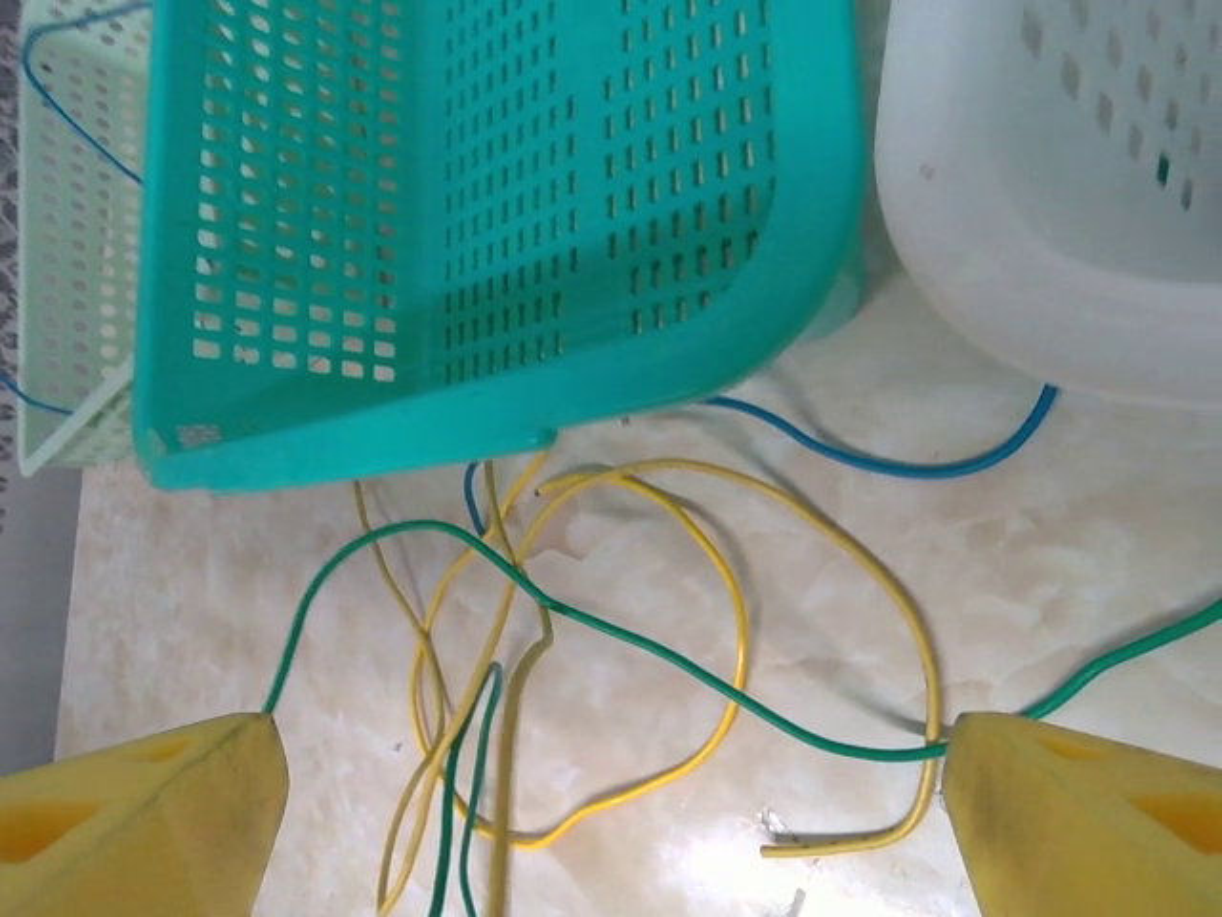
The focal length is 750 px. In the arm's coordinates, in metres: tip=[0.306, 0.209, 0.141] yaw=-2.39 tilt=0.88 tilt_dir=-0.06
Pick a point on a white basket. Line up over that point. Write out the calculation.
White basket: at (1070, 172)
Going straight down, the gripper lands at: (933, 656)
Error right in the picture ~ 0.048 m
Error up in the picture ~ 0.081 m
Picture right, in the arm's axes = (cos(yaw), sin(yaw)) = (cos(-2.39), sin(-2.39)) = (-0.731, -0.683)
Picture up, in the arm's axes = (-sin(yaw), cos(yaw)) = (0.683, -0.731)
Move = error right * picture right + error up * picture up = 0.048 * (-0.731, -0.683) + 0.081 * (0.683, -0.731) = (0.020, -0.092) m
New position = tip + move = (0.306, 0.209) + (0.020, -0.092) = (0.326, 0.117) m
Distance to move = sqrt(0.020**2 + (-0.092)**2) = 0.094 m
Lined up to begin with (within 0.02 m)? 0.094 >= 0.02, so no
